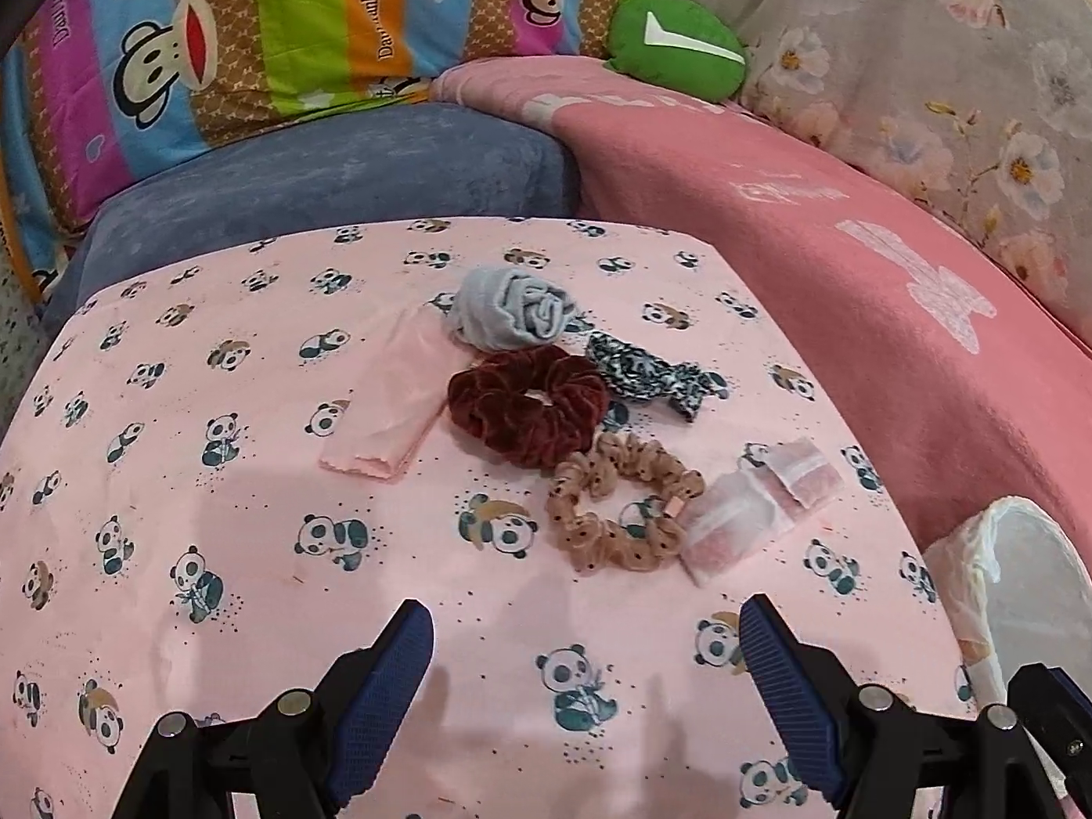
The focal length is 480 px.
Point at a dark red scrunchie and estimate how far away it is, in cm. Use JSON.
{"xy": [491, 405], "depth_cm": 20.6}
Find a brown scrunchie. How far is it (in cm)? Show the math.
Location: (596, 542)
Edge pixels: (553, 480), (684, 532)
Apparent size = √((684 − 553)² + (532 − 480)²) = 141 px
True size ≈ 6.2 cm
Distance = focal length × true size ÷ apparent size = 480 × 6.2 ÷ 141 = 21.1 cm
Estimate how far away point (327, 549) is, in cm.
18.6
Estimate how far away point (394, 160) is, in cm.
48.6
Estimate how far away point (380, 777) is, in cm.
13.9
